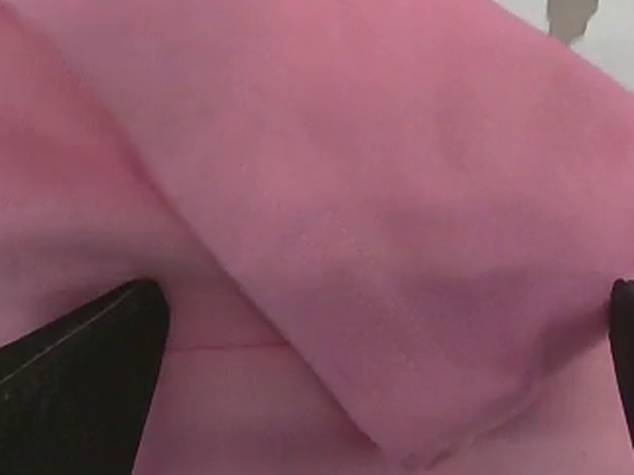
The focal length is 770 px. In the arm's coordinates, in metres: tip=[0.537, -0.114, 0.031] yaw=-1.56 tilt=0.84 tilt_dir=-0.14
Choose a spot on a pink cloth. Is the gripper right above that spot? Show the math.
Pink cloth: at (162, 64)
Where the gripper would land: (380, 292)
Error right in the image ≈ -0.042 m
Error up in the image ≈ 0.043 m
Image right, in the arm's axes = (cos(yaw), sin(yaw)) = (cos(-1.56), sin(-1.56)) = (0.011, -1.000)
Image up, in the arm's axes = (-sin(yaw), cos(yaw)) = (1.000, 0.011)
Move = error right · image right + error up · image up = -0.042 · (0.011, -1.000) + 0.043 · (1.000, 0.011) = (0.043, 0.042) m
New position = tip + move = (0.537, -0.114) + (0.043, 0.042) = (0.580, -0.072) m
Distance to move = √(0.043² + 0.042²) = 0.060 m
Lined up (within 0.02 m)? 0.060 ≥ 0.02, so no
